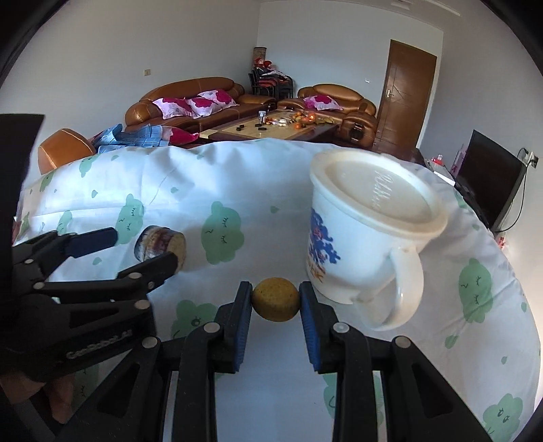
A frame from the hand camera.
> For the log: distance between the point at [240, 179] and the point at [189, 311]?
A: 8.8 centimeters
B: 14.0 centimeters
B
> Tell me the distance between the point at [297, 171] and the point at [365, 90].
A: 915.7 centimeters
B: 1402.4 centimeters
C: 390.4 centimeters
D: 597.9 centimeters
C
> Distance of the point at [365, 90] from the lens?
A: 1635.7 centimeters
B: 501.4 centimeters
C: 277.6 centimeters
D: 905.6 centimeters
C
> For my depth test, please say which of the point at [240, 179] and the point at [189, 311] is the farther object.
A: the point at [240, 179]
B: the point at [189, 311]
A
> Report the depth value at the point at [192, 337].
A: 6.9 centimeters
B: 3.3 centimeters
A
